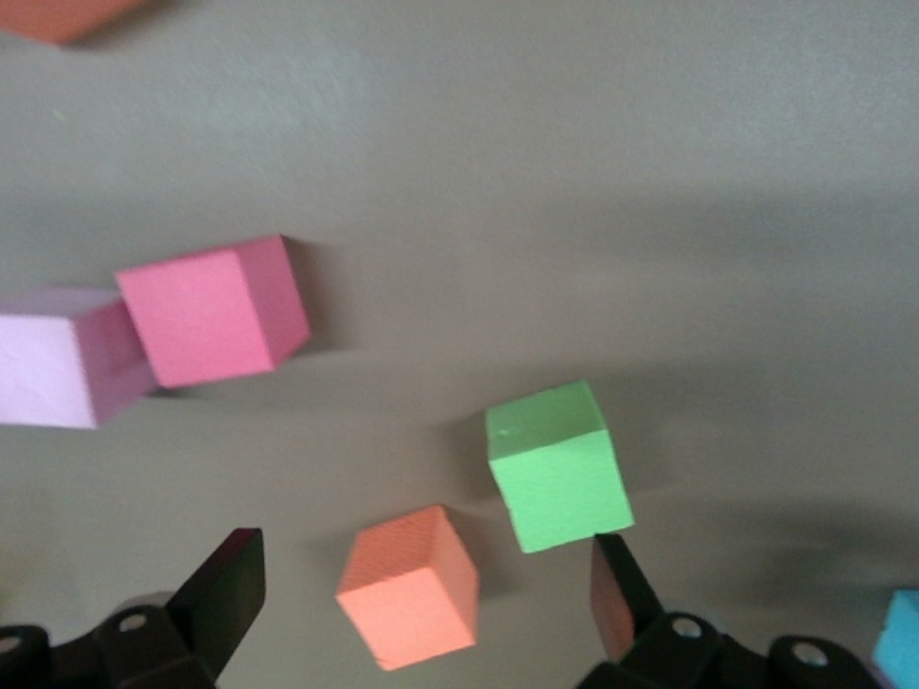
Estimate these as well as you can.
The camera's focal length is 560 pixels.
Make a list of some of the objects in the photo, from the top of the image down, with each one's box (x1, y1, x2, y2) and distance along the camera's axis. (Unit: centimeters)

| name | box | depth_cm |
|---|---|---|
| pink cube | [116, 235, 310, 388] | 25.9 |
| pink cube | [0, 287, 155, 428] | 27.1 |
| green cube | [487, 380, 633, 553] | 27.8 |
| orange cube | [336, 505, 478, 670] | 30.8 |

